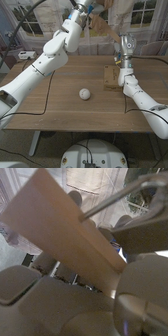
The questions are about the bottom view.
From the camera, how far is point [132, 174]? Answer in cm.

36 cm

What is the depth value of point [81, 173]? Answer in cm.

40 cm

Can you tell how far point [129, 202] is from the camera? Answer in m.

0.40 m

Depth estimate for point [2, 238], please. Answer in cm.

100 cm

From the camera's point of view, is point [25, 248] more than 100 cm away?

No

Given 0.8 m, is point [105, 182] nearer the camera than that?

Yes

